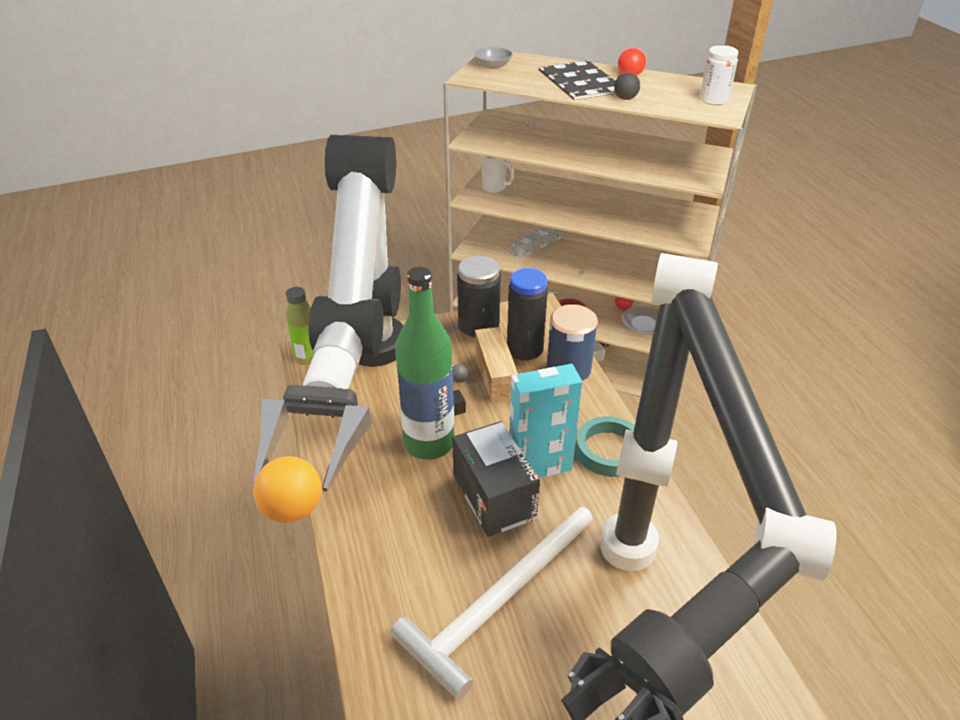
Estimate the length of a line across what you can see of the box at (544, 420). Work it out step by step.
Real size ≈ 9.3 cm
Edge pixels: (510, 418), (577, 422)
Apparent size = sqrt((577 - 510)^2 + (422 - 418)^2) = 67 px
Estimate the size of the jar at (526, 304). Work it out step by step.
Real size ≈ 15.4 cm
Edge pixels: (525, 359), (528, 268)
Apparent size = sqrt((528 - 525)^2 + (359 - 268)^2) = 91 px
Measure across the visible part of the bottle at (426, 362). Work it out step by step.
Real size ≈ 7.3 cm
Edge pixels: (397, 364), (451, 362)
Apparent size = sqrt((451 - 397)^2 + (364 - 362)^2) = 54 px
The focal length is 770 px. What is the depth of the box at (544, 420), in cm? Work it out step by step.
Depth = focal length * real size / apparent size = 770 * 9.3 / 67 = 106.9 cm
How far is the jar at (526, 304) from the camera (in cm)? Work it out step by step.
Depth = focal length * real size / apparent size = 770 * 15.4 / 91 = 130.3 cm
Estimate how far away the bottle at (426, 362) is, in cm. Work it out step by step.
Depth = focal length * real size / apparent size = 770 * 7.3 / 54 = 104.1 cm
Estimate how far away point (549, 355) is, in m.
1.242
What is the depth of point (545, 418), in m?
1.025
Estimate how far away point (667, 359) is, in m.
0.837
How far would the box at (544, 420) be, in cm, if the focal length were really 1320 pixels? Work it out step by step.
Depth = focal length * real size / apparent size = 1320 * 9.3 / 67 = 183.2 cm
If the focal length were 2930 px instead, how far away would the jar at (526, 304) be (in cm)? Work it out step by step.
Depth = focal length * real size / apparent size = 2930 * 15.4 / 91 = 495.8 cm
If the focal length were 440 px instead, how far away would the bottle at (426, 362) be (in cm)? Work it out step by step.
Depth = focal length * real size / apparent size = 440 * 7.3 / 54 = 59.5 cm
